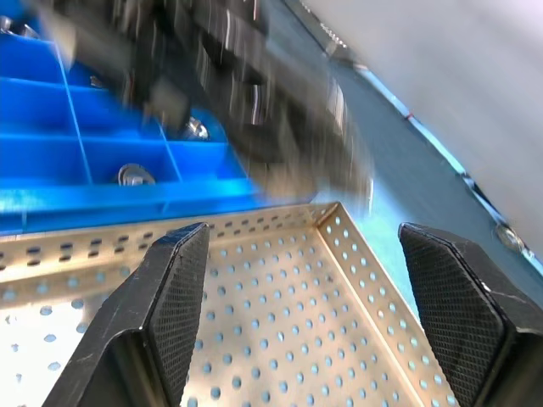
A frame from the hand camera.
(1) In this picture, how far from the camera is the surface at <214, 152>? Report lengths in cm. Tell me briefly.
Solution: The z-distance from the camera to the surface at <214, 152> is 28 cm.
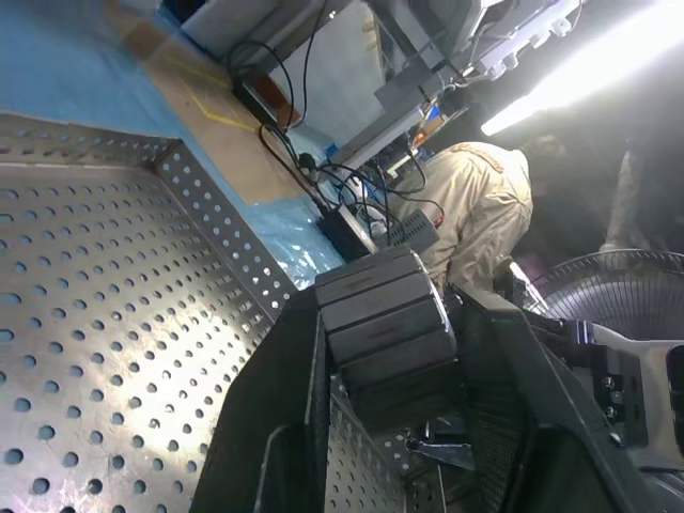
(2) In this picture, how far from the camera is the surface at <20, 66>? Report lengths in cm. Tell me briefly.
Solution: The z-distance from the camera to the surface at <20, 66> is 30 cm.
